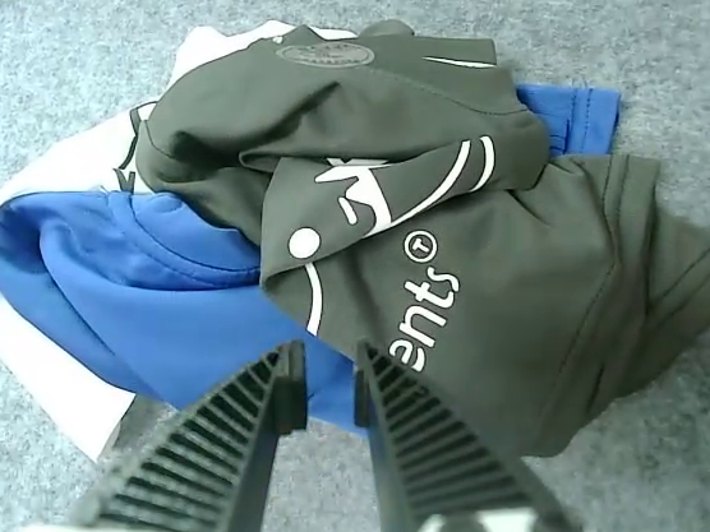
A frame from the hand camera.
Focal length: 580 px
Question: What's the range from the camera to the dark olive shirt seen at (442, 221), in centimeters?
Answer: 21.7cm

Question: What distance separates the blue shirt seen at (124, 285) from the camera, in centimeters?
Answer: 20.8cm

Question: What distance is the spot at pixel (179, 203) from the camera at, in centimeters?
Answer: 20.4cm

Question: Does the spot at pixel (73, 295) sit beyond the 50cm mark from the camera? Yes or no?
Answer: no

